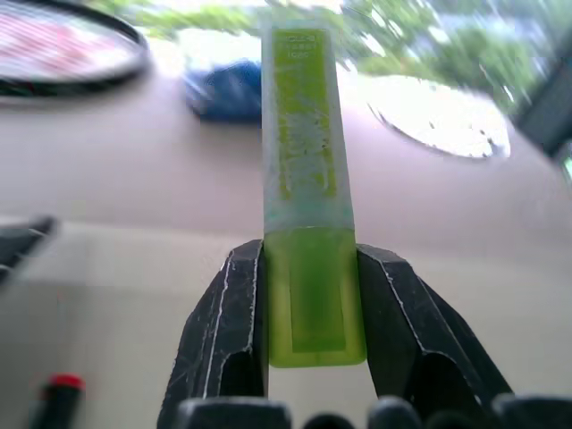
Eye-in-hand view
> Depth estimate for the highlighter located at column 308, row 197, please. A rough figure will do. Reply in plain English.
It's roughly 9 centimetres from the lens.
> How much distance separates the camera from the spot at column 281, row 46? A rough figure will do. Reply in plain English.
Estimated at 11 centimetres.
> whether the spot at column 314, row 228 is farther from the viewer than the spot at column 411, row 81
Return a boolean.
False
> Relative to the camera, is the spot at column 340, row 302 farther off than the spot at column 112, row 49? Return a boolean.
False
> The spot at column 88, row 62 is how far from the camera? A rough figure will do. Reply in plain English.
About 35 centimetres.
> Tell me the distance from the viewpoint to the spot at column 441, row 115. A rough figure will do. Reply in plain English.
Approximately 44 centimetres.
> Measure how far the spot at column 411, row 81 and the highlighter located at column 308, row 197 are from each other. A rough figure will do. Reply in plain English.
roughly 48 centimetres
